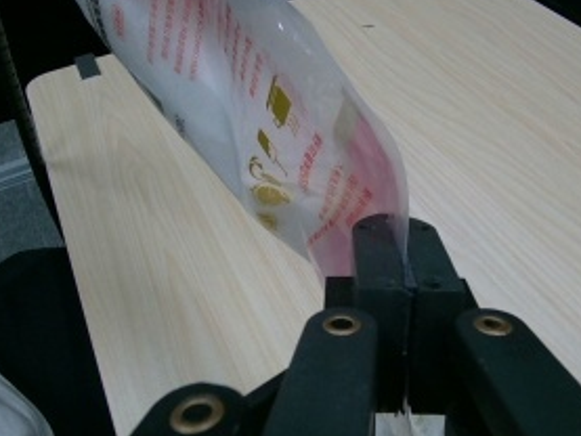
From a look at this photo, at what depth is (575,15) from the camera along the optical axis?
1.421 meters

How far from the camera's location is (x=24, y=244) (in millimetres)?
1213

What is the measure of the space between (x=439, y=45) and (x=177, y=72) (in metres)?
0.453

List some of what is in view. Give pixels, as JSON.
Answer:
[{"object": "clear plastic bag", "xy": [252, 131]}]

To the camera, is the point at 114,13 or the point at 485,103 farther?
the point at 485,103

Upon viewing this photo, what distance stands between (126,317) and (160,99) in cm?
23.3

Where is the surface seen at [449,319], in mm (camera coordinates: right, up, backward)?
(28, -18, -76)

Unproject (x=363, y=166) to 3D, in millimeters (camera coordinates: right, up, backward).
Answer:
(18, 13, -111)

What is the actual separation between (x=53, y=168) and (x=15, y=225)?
939mm

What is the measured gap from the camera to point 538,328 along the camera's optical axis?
0.294m

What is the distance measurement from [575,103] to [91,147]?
47.7cm

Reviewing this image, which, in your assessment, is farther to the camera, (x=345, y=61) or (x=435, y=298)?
(x=345, y=61)

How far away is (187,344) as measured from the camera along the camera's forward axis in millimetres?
322

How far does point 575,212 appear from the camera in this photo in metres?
0.347

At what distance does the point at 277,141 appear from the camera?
13.1cm

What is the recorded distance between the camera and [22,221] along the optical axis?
1258 mm

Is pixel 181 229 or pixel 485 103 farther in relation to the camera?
pixel 485 103

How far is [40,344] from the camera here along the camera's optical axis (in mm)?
416
